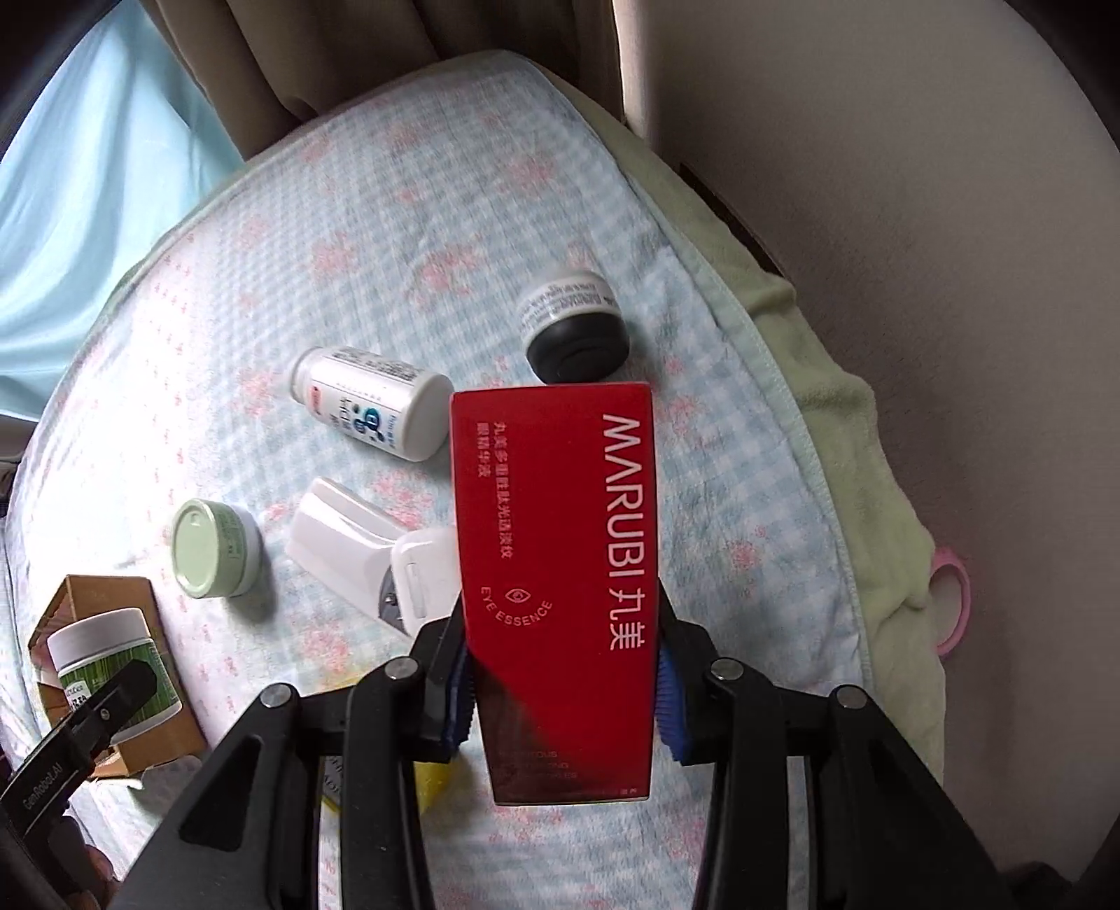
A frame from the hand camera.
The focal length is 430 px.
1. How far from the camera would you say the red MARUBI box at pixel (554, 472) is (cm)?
Approximately 8.4 centimetres.
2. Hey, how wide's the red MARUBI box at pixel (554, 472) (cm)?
4.1 centimetres wide.
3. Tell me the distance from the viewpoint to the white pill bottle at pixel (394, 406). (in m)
Roughly 0.245 metres from the viewpoint.
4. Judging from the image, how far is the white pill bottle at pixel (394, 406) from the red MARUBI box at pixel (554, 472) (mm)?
Just about 193 millimetres.
